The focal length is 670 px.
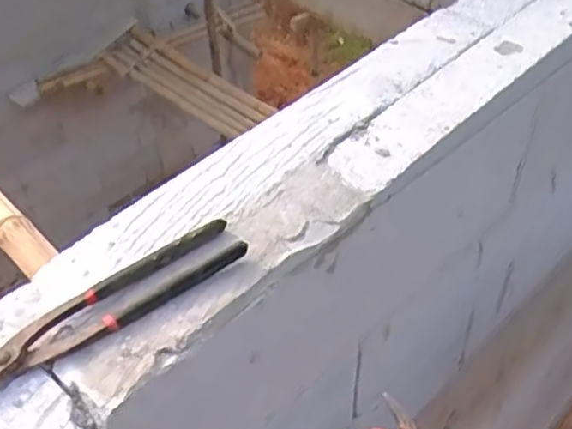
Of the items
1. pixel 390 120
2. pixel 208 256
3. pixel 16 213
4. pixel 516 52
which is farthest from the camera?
pixel 16 213

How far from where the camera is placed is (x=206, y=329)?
0.53 m

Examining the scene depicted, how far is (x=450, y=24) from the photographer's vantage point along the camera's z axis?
79.3cm

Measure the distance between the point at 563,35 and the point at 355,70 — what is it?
251 millimetres

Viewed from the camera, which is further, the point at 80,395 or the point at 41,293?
the point at 41,293

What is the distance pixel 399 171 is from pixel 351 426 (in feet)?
1.23

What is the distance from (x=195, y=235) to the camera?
22.24 inches

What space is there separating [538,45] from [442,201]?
21.4 centimetres

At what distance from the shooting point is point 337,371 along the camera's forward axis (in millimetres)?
787

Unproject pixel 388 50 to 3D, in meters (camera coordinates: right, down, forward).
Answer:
(0.115, -0.184, 0.748)

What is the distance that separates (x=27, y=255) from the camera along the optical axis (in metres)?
1.32

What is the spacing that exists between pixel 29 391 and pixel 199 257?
0.16 metres

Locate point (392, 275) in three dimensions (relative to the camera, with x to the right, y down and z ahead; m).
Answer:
(0.119, 0.068, 0.746)

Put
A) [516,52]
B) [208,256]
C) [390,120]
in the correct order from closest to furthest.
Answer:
[208,256]
[390,120]
[516,52]

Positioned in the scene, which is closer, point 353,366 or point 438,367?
point 353,366

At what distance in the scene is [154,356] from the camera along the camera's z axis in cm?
50.8

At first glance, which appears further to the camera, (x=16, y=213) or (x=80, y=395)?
(x=16, y=213)

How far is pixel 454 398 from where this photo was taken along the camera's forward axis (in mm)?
1368

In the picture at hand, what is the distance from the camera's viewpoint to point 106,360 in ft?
1.67

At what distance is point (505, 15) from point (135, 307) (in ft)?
1.83

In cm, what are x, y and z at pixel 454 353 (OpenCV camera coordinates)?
(25.2, 20.6, 99.2)

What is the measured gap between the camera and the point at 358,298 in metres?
0.73

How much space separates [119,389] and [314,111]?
0.33 meters
